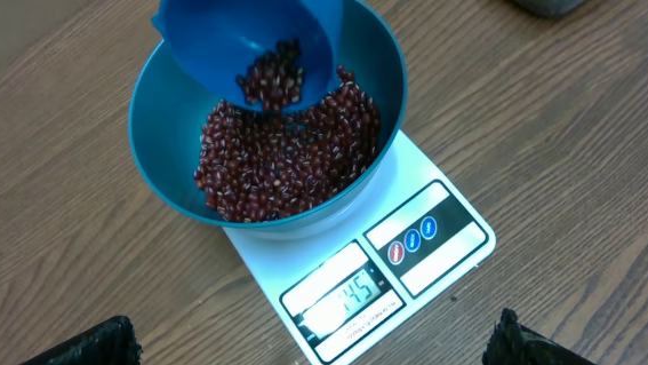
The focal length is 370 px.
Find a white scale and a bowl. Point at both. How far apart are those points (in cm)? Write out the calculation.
White scale: at (357, 272), depth ≈ 25.5 cm
Bowl: at (172, 104), depth ≈ 25.5 cm
Gap in the image plane ≈ 17.2 cm
Depth gap = 25.5 - 25.5 = 0.0 cm
Distance = √(gap in the image plane² + depth gap²) = √(17.2² + 0.0²) = 17.2 cm
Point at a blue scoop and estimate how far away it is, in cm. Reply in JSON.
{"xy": [220, 32], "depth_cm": 20.1}
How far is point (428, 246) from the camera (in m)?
0.255
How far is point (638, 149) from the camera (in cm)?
27.1
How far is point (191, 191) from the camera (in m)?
0.246
